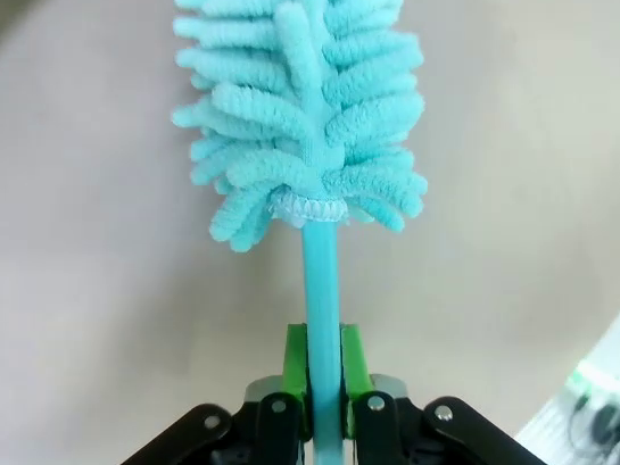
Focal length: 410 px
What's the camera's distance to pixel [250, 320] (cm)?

approx. 20.7 centimeters

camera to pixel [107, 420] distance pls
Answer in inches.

approx. 7.7 inches

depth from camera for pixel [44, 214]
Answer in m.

approx. 0.172 meters

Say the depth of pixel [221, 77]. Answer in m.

approx. 0.123 meters

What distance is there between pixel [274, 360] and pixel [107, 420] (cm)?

approx. 10.3 centimeters

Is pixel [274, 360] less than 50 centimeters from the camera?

yes

